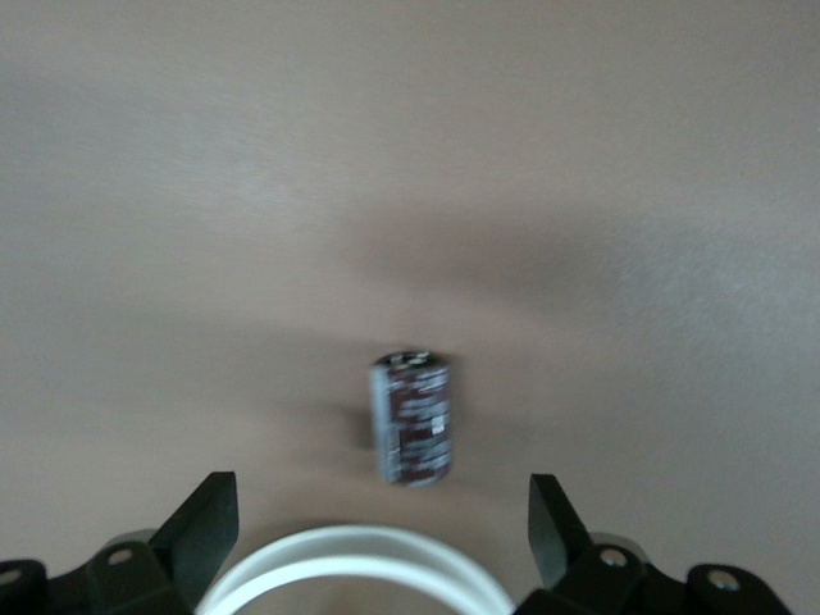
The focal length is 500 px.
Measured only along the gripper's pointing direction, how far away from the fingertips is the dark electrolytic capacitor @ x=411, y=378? Still 0.023 m.
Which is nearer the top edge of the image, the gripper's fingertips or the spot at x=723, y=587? The gripper's fingertips are closer to the top edge than the spot at x=723, y=587.
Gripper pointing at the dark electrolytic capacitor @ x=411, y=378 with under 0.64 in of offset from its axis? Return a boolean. False
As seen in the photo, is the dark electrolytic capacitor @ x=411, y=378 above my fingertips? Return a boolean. True.
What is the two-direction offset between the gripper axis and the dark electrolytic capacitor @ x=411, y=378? Shift 0.009 m to the right and 0.036 m up.
